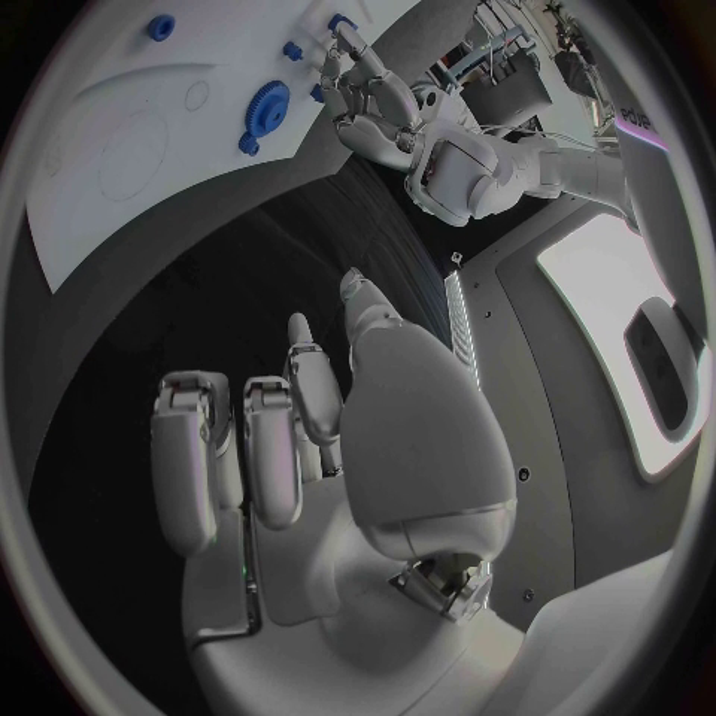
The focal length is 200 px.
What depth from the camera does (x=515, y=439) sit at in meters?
1.208

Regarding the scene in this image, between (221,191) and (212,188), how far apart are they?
0.026 m

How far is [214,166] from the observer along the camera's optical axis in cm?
16.2

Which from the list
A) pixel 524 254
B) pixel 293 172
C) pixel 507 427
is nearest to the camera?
pixel 293 172

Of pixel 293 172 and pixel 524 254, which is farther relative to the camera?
pixel 524 254

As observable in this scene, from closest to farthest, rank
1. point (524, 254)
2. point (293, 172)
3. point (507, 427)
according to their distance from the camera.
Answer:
point (293, 172) < point (507, 427) < point (524, 254)

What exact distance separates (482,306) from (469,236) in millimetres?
1069

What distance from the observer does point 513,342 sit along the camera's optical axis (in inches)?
62.48

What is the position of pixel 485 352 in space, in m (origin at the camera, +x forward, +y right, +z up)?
(1.837, 1.392, 0.039)

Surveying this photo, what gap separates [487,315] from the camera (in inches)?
80.82

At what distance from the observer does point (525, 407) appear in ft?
4.069

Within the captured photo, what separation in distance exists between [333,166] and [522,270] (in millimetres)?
2444

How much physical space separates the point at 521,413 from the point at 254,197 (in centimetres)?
190.3

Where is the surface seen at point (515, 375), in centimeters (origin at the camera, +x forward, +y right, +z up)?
(144.1, 144.5, -12.6)

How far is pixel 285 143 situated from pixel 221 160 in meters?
0.138

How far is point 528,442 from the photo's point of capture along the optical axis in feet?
3.637

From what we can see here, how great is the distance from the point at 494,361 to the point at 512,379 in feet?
0.922

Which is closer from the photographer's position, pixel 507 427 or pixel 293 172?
pixel 293 172

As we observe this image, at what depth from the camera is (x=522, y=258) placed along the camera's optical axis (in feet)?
6.111

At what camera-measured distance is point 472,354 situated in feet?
6.562

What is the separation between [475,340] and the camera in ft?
6.720

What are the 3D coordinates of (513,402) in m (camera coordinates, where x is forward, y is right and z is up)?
(1.354, 1.353, -0.299)
